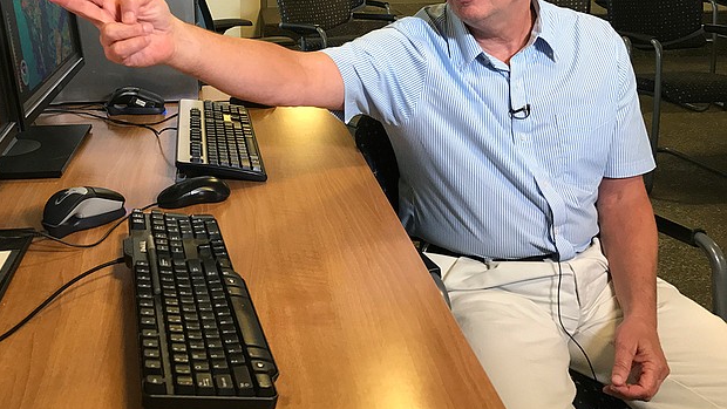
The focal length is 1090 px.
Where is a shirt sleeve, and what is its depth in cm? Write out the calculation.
Position in the image: (627, 124)
Opposite edges: (613, 32), (631, 176)
Size in the image = sqrt((631 - 613)**2 + (176 - 32)**2) = 145 px
Physical size ~ 25.2 cm
Depth = focal length * physical size / size in the image = 1090 * 25.2 / 145 = 189.4 cm
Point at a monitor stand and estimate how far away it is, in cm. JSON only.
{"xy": [42, 151], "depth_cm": 194.7}
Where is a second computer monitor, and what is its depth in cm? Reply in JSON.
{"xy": [33, 29], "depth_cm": 188.8}
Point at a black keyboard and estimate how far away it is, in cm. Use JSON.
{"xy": [196, 320], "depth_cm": 136.0}
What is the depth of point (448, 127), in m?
1.86
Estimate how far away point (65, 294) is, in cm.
146.5
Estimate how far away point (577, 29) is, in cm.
190.5
